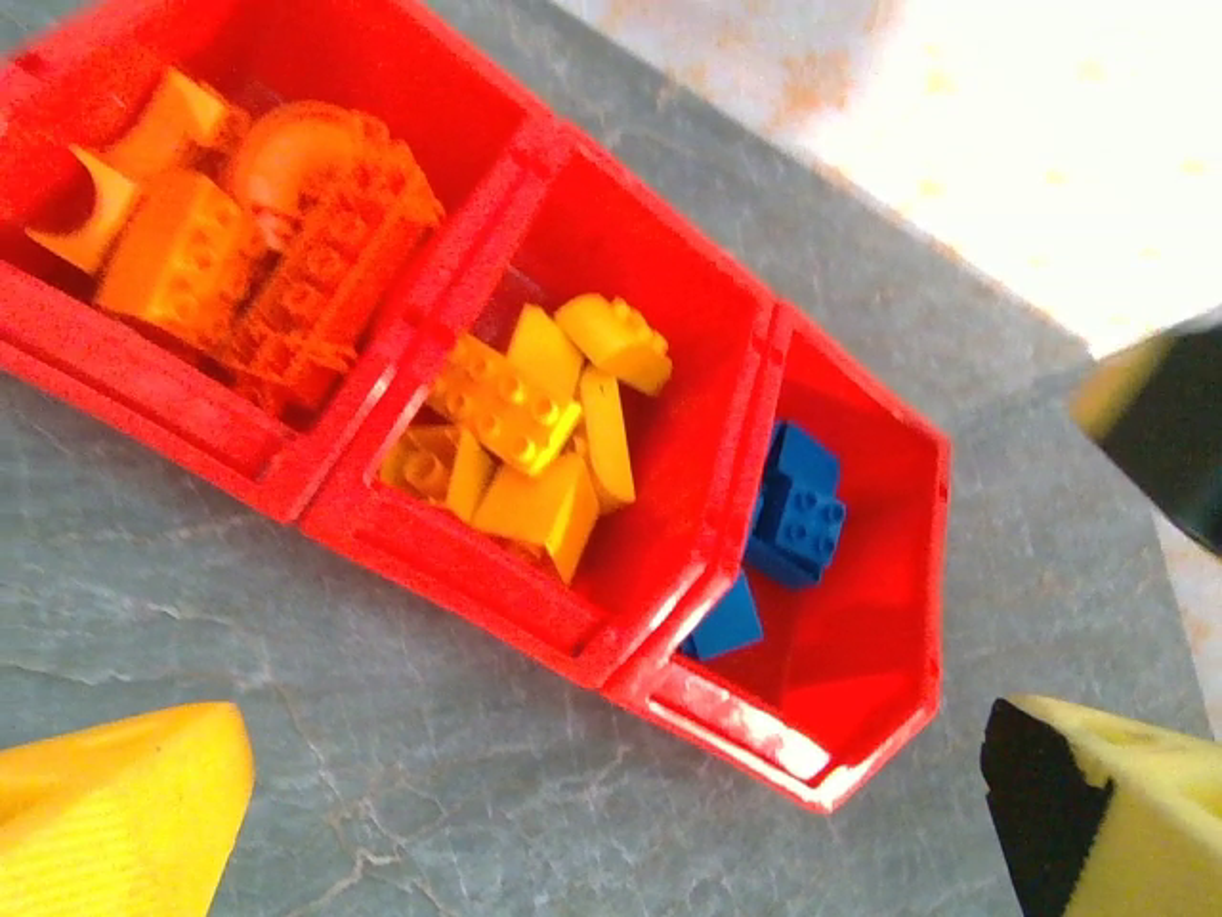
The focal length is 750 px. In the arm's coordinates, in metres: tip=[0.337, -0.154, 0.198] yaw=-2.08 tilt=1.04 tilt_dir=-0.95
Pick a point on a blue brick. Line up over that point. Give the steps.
Blue brick: at (728, 629)
Going straight down, the gripper lands at: (273, 783)
Offset right in the picture ≈ 0.159 m
Offset up in the picture ≈ 0.059 m
Picture right, in the arm's axes = (cos(yaw), sin(yaw)) = (cos(-2.08), sin(-2.08)) = (-0.487, -0.873)
Picture up, in the arm's axes = (-sin(yaw), cos(yaw)) = (0.873, -0.487)
Move = offset right × picture right + offset up × picture up = 0.159 × (-0.487, -0.873) + 0.059 × (0.873, -0.487) = (-0.026, -0.168) m
Goal = tip + move = (0.337, -0.154) + (-0.026, -0.168) = (0.311, -0.322) m
Distance to move = √((-0.026)² + (-0.168)²) = 0.170 m
Already lined up (within 0.02 m)? 0.170 ≥ 0.02, so no
